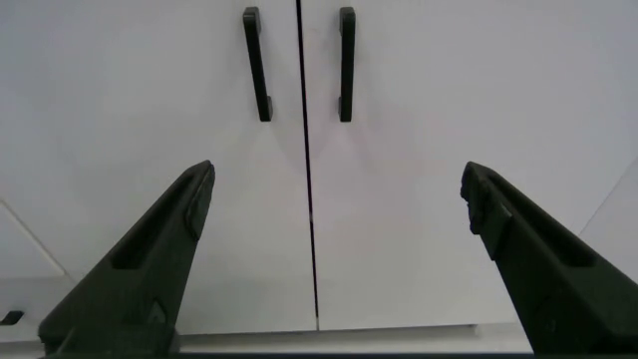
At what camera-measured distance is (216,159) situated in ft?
1.19

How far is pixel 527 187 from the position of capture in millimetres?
400
